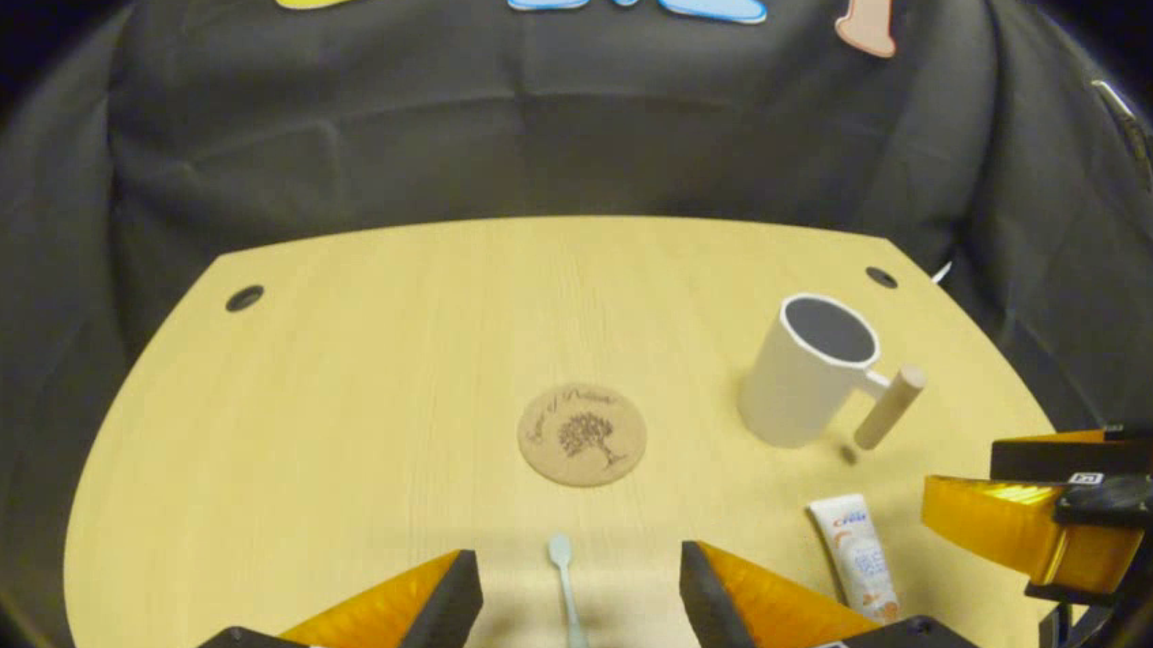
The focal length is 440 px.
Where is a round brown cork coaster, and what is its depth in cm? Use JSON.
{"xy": [583, 426], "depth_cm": 35.4}
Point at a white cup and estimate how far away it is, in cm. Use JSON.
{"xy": [831, 334], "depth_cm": 32.2}
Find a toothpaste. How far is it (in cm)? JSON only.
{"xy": [843, 515], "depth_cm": 27.2}
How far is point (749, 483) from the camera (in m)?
0.319
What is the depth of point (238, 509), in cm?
27.3
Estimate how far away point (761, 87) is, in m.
0.552
